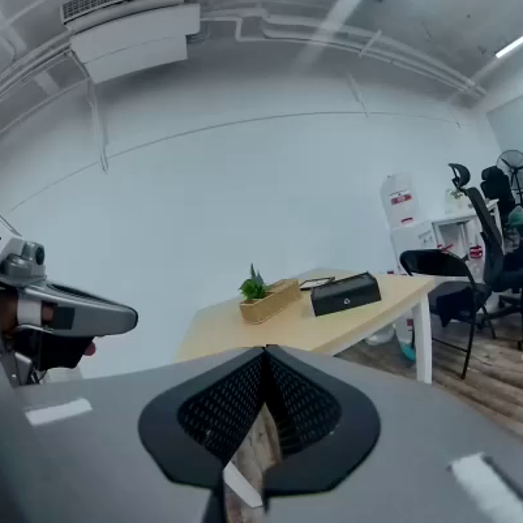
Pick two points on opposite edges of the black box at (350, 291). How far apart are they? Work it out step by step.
Physical size ≈ 23.8 cm
Edges: (312, 301), (377, 285)
Size in pixels = √((377 - 312)² + (301 - 285)²) = 67 px
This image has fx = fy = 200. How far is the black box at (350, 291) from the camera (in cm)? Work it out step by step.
Distance from the camera = focal length × physical size / size in pixels = 200 × 23.8 / 67 = 71.0 cm
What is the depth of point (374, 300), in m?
0.64
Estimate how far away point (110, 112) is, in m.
1.23
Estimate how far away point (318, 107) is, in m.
1.66
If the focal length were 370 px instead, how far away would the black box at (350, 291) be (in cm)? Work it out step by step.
Distance from the camera = focal length × physical size / size in pixels = 370 × 23.8 / 67 = 131.4 cm
